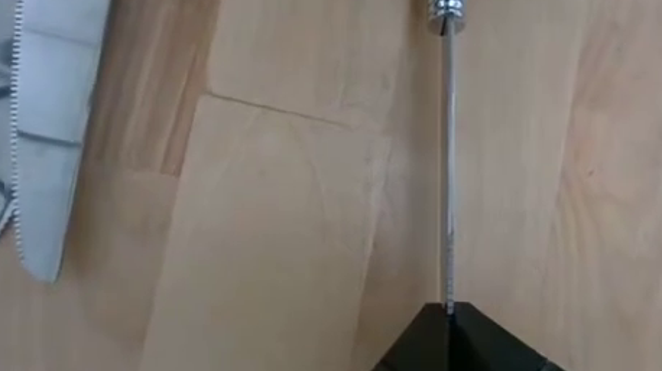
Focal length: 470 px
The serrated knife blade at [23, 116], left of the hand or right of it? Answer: left
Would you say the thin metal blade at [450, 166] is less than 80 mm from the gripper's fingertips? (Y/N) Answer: Y.
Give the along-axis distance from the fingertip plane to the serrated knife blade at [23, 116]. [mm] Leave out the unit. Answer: 7
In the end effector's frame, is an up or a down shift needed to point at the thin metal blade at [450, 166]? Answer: up
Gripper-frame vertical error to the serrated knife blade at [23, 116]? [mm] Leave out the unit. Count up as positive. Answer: 46
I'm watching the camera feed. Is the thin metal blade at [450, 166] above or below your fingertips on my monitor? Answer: Above.
